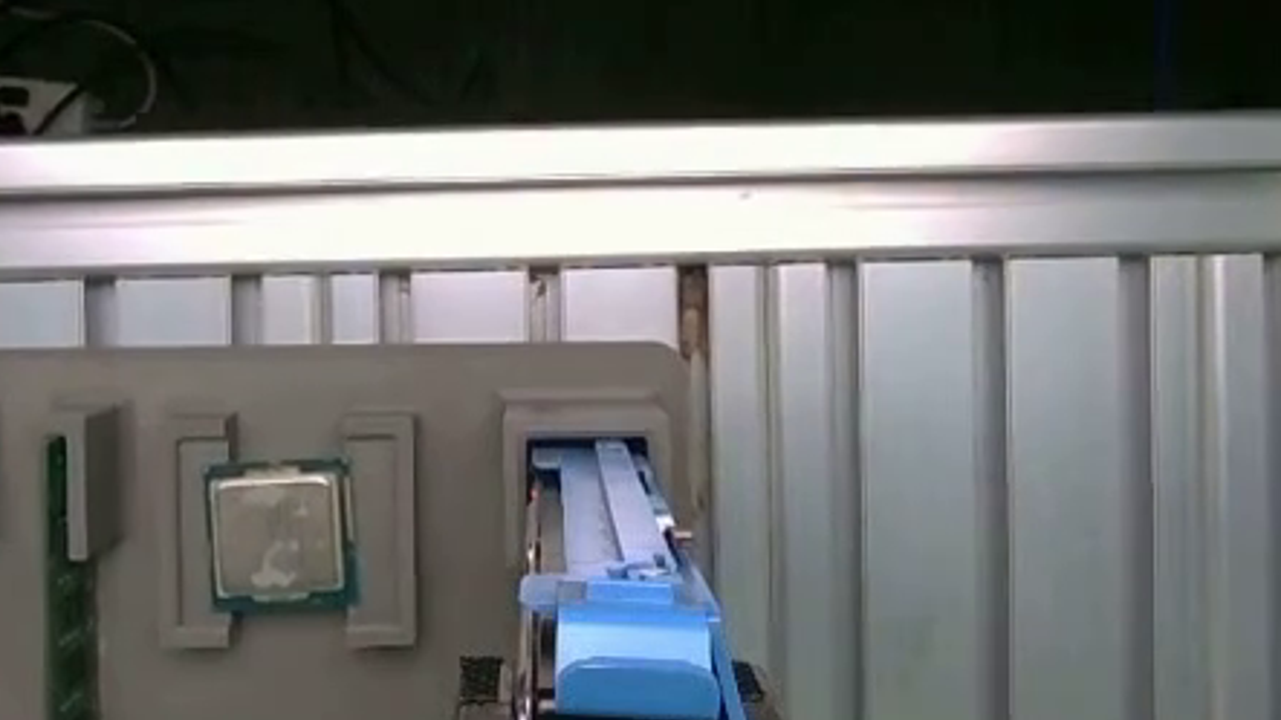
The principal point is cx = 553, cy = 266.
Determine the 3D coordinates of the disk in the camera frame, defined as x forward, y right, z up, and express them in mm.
(177, 9, -45)
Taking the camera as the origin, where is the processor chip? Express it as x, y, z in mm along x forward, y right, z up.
(287, -67, -67)
